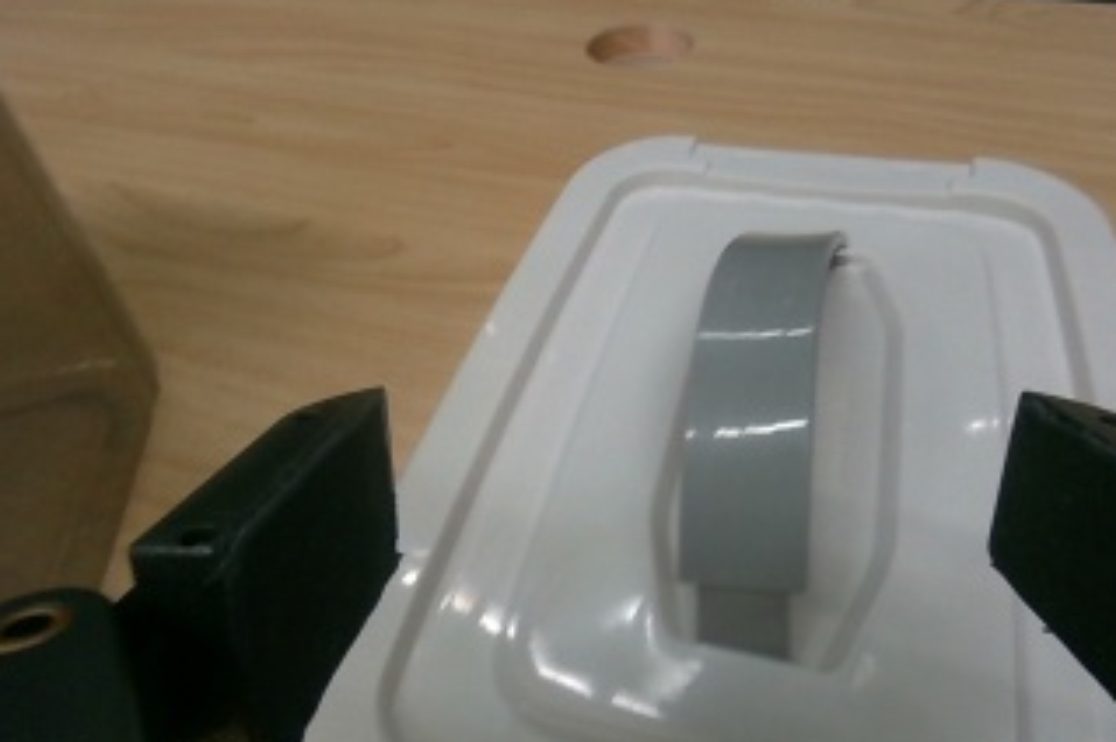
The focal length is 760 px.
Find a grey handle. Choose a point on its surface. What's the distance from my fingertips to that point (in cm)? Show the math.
Where the fingertips would meet: pixel (677, 457), depth ≈ 11.2 cm
Grey handle: pixel (760, 435), depth ≈ 14.4 cm
Forward = object depth - fingertip depth = 14.4 - 11.2 = 3.2 cm
Right of the fingertips ≈ 1.8 cm
Down from the fingertips ≈ -0.2 cm
Total distance = sqrt(forward^2 + right^2 + down^2) = sqrt(3.2^2 + 1.8^2 + (-0.2)^2) = 3.7 cm
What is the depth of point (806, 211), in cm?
25.3
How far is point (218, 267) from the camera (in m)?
0.258
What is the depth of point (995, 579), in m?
0.162
